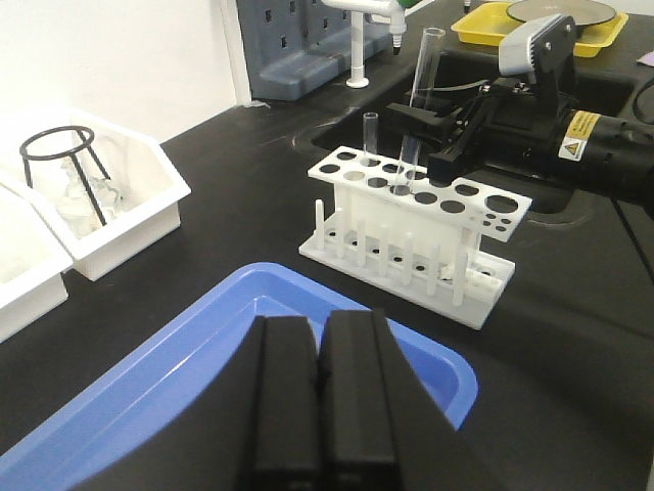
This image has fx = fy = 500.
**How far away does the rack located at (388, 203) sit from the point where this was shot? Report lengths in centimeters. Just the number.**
51.6

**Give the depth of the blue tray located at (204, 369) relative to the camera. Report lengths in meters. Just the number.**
0.464

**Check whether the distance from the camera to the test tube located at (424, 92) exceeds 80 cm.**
no

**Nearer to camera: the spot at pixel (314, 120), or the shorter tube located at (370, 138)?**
shorter tube located at (370, 138)

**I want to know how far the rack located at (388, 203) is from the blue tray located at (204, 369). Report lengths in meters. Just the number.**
0.242

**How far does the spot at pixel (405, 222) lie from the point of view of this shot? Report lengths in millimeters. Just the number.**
514

